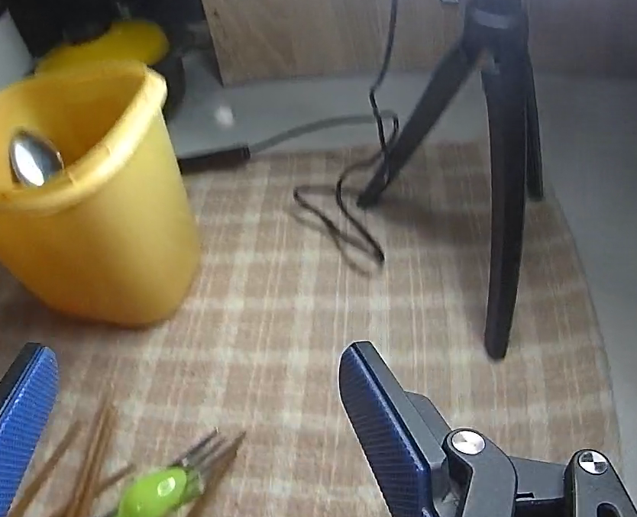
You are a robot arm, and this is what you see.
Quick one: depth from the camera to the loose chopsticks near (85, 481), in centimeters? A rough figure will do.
Maybe 22 centimeters.
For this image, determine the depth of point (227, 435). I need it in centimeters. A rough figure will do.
About 25 centimeters.
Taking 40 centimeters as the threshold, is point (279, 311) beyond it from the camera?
No
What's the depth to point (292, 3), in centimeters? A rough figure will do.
41 centimeters or so.
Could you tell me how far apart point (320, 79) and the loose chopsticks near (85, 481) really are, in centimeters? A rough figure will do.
About 42 centimeters.
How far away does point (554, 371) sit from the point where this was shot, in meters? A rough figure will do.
Estimated at 0.25 meters.
